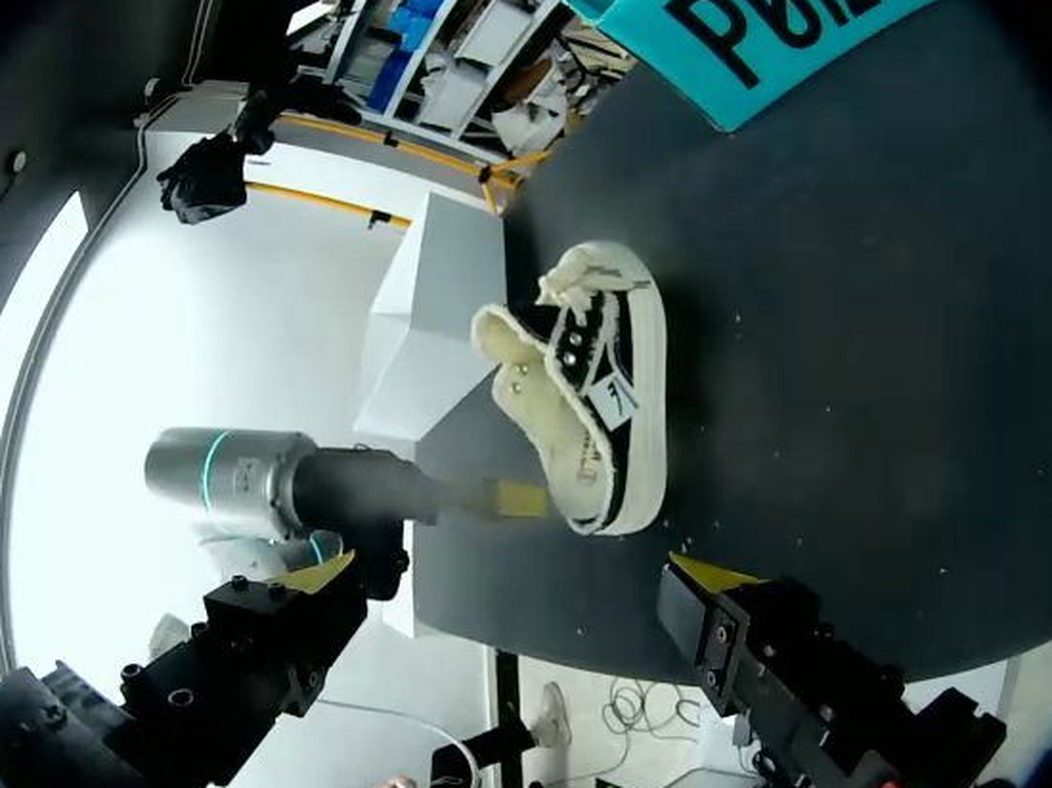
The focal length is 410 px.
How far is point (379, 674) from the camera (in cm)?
134.2
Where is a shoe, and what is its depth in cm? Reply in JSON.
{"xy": [578, 354], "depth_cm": 27.2}
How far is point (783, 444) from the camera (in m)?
0.207
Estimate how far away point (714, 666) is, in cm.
6.8
